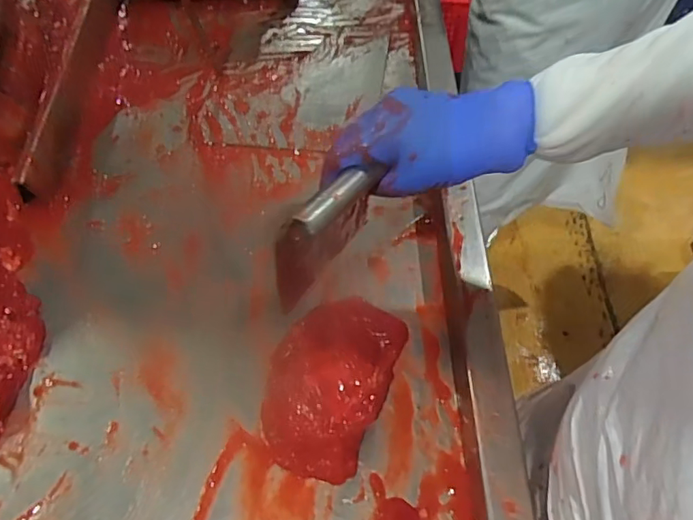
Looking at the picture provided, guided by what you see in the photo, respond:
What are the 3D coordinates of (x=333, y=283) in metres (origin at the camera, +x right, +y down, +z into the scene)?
(-0.014, 0.026, 0.552)

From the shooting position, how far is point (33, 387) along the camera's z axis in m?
0.522

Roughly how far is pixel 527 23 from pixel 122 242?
0.715m

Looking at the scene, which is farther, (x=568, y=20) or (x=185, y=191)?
(x=568, y=20)

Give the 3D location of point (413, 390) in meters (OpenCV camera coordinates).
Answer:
(0.066, 0.127, 0.499)

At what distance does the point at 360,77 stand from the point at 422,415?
1.560 feet

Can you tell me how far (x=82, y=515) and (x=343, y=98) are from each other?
570mm

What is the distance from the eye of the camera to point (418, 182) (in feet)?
1.302

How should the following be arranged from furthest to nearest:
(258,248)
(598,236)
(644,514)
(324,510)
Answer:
(598,236) → (258,248) → (324,510) → (644,514)

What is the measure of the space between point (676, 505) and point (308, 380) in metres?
0.328

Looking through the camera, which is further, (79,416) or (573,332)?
(573,332)

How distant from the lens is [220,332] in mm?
546

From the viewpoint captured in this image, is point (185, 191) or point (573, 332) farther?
point (573, 332)

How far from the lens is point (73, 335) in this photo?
1.800 feet

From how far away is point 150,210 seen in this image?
63.2 cm

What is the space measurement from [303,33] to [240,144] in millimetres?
229

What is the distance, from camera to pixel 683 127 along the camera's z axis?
35.7cm

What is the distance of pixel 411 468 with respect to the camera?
46.5 centimetres

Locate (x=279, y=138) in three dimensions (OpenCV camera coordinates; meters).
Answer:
(-0.087, -0.159, 0.668)

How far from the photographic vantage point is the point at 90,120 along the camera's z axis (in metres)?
0.699

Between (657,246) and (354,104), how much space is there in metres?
1.199

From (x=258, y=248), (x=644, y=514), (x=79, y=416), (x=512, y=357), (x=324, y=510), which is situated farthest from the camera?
(x=512, y=357)

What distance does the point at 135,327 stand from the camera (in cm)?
55.4
